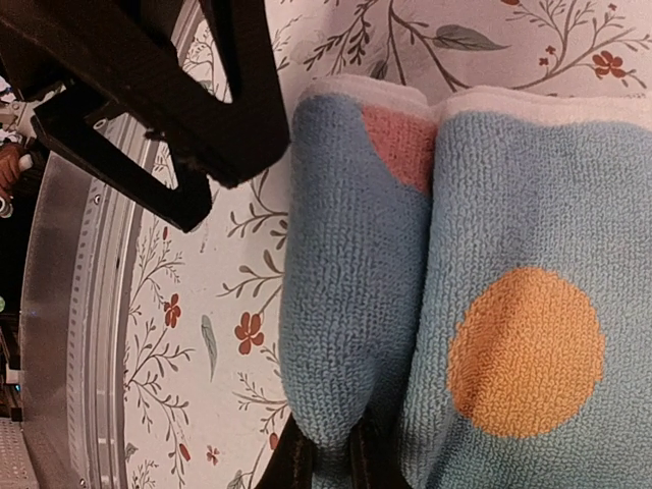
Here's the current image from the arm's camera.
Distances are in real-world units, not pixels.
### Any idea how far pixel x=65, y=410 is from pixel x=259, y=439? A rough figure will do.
30 centimeters.

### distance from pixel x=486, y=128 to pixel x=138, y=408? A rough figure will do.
24 centimeters.

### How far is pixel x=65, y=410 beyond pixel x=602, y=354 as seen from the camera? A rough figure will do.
20 centimeters.

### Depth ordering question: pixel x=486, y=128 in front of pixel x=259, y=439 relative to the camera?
Yep.

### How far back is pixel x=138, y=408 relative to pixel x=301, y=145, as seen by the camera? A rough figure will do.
10 centimeters.

